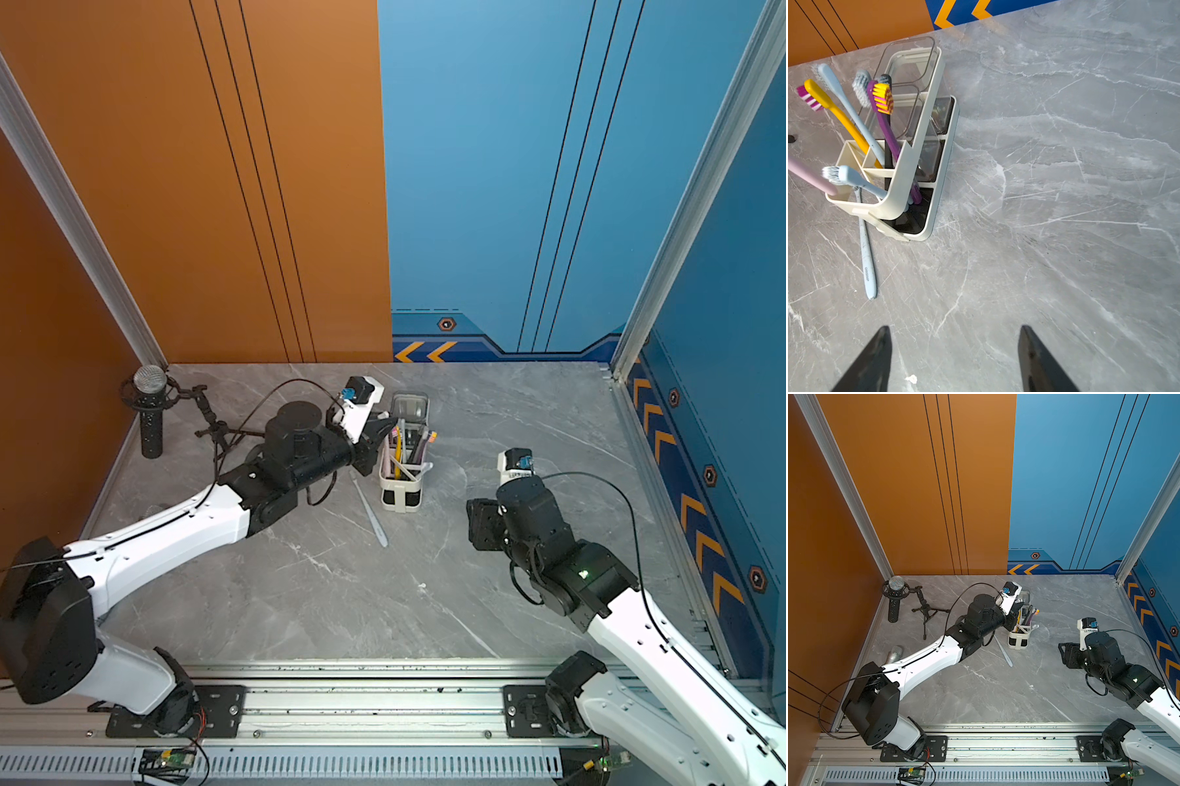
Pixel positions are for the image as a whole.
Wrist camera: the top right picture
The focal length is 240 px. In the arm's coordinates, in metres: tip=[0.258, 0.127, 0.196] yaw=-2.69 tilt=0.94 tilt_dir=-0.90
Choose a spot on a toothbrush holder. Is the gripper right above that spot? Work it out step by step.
Toothbrush holder: at (914, 163)
Where the gripper would land: (1004, 330)
Error right in the image ≈ -0.076 m
Error up in the image ≈ 0.153 m
Image right, in the arm's axes = (cos(yaw), sin(yaw)) = (cos(-2.69), sin(-2.69)) = (-0.900, -0.436)
Image up, in the arm's axes = (-sin(yaw), cos(yaw)) = (0.436, -0.900)
Move = error right × image right + error up × image up = -0.076 × (-0.900, -0.436) + 0.153 × (0.436, -0.900) = (0.135, -0.105) m
Goal = tip + move = (0.258, 0.127) + (0.135, -0.105) = (0.393, 0.022) m
Distance to move = √(0.135² + (-0.105)²) = 0.171 m
Lined up (within 0.02 m)? 0.171 ≥ 0.02, so no
